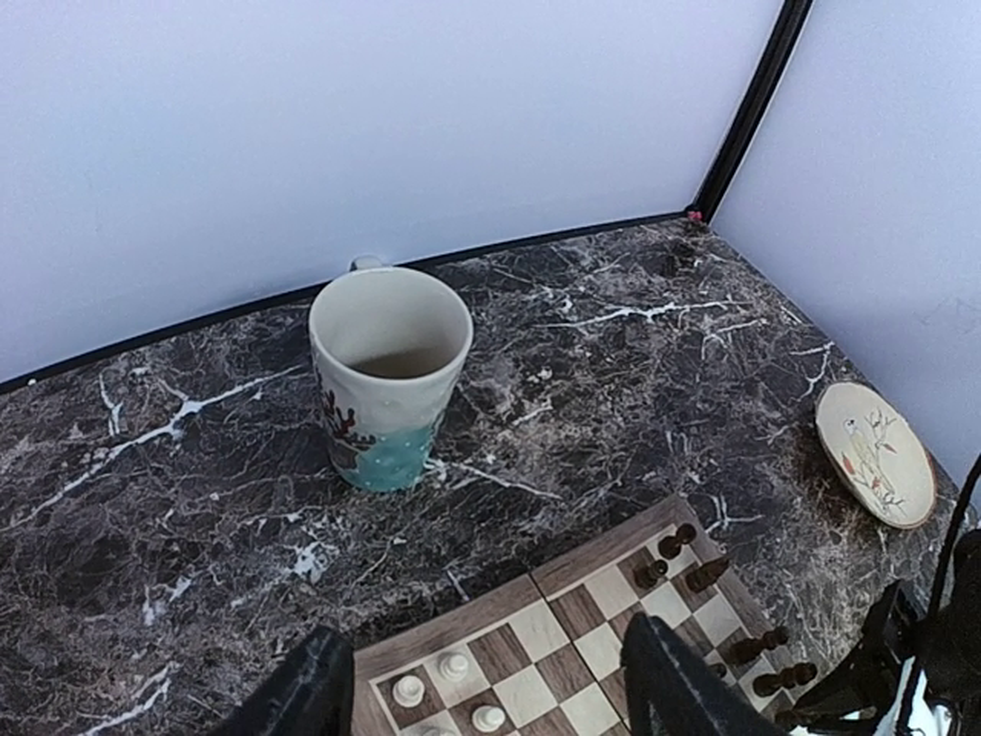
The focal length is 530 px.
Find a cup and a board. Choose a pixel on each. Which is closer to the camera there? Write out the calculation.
Cup: at (390, 328), depth ≈ 33.9 cm
Board: at (540, 640), depth ≈ 29.3 cm
Depths: 29.3 < 33.9
Closer: board
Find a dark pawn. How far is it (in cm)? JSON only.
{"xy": [802, 673], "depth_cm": 24.8}
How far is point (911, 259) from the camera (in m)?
0.550
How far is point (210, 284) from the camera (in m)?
0.446
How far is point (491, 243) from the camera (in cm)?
62.5
